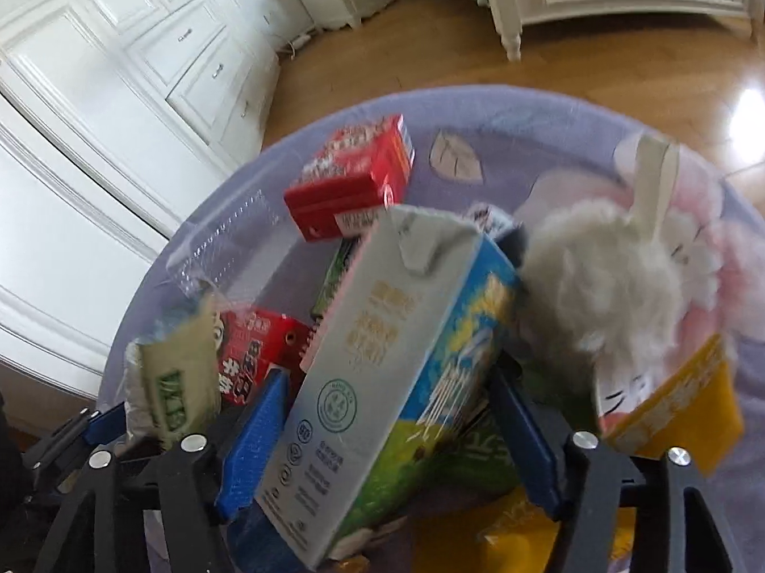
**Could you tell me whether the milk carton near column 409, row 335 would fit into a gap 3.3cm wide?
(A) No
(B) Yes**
(A)

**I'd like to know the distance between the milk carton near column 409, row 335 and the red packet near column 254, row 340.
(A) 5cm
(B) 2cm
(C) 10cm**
(C)

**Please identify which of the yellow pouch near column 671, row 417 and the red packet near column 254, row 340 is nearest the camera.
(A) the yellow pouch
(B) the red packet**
(A)

